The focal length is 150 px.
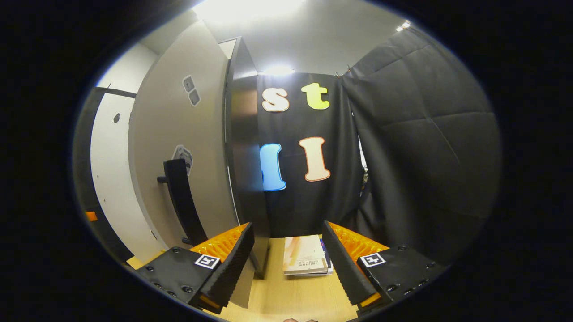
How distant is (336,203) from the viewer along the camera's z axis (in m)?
0.896

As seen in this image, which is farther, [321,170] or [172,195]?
[321,170]

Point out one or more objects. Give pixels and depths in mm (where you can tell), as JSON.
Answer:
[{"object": "table", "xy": [286, 300]}, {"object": "dark panel", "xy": [246, 156], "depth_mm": 427}]

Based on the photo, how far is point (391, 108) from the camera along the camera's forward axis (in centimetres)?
49.3

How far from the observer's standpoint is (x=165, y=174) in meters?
0.099

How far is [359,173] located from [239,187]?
0.825m

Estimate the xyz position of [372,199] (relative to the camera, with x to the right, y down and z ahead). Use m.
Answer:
(0.561, 0.263, 0.786)

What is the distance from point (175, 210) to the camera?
104mm

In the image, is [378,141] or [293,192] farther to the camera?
[293,192]

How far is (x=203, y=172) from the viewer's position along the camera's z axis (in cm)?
22.2

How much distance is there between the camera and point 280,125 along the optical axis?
0.864 m

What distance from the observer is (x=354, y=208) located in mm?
895

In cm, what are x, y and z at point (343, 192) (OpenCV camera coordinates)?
(38.4, 21.8, 89.8)

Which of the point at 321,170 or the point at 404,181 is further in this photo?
the point at 321,170

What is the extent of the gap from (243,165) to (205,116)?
19.9 centimetres

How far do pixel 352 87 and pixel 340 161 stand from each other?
0.610 metres

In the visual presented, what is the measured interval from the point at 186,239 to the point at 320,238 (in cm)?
67.0

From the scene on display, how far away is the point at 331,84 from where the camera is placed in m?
0.926
